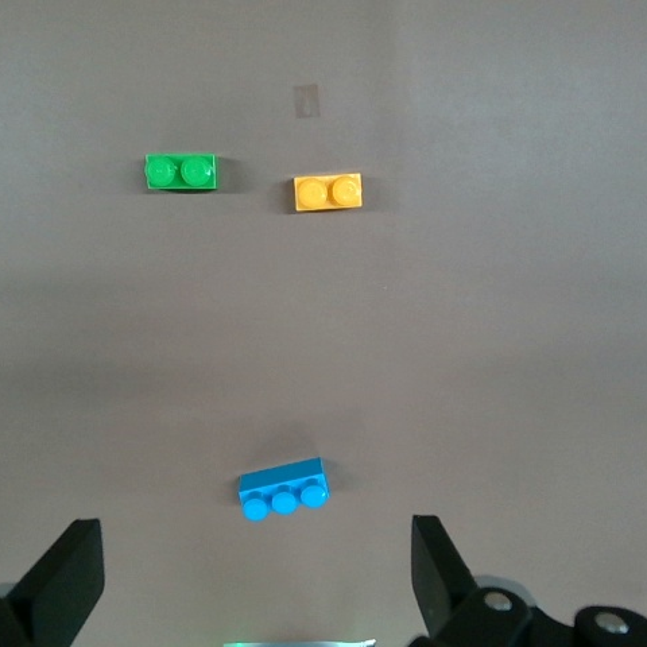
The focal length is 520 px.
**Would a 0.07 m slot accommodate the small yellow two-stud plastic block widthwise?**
Yes.

